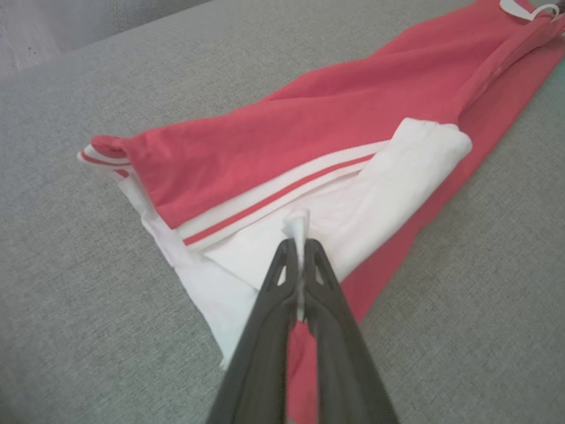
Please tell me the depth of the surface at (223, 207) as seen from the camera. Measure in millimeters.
Approximately 171 millimeters.
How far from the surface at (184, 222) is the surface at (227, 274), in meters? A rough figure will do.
Approximately 0.04 meters.
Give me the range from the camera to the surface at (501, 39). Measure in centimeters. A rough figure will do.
Approximately 25 centimeters.
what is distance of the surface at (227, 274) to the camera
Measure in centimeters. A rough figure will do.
Approximately 15 centimeters.
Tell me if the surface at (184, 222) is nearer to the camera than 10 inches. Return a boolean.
True
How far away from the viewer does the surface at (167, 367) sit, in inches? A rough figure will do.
Approximately 5 inches.
